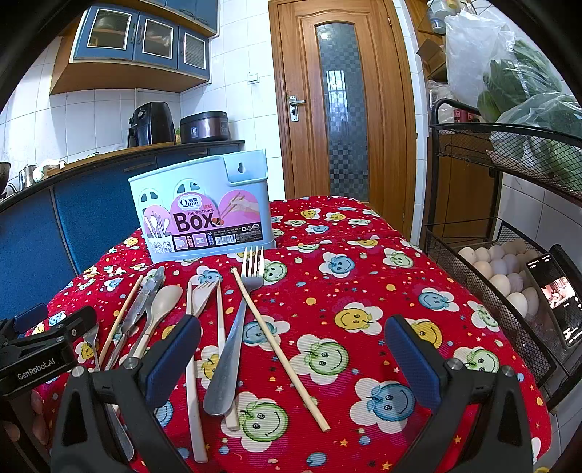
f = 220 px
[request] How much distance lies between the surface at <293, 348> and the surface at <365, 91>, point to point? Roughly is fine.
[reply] Around 1458 millimeters, point to point.
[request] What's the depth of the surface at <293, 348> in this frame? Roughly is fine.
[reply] It's roughly 145 millimeters from the lens.
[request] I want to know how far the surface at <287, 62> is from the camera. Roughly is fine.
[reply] It's 1048 millimeters away.
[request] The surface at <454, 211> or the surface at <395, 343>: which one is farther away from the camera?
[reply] The surface at <454, 211> is the farther one.
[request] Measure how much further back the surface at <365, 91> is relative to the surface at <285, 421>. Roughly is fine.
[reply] Around 950 millimeters deeper.
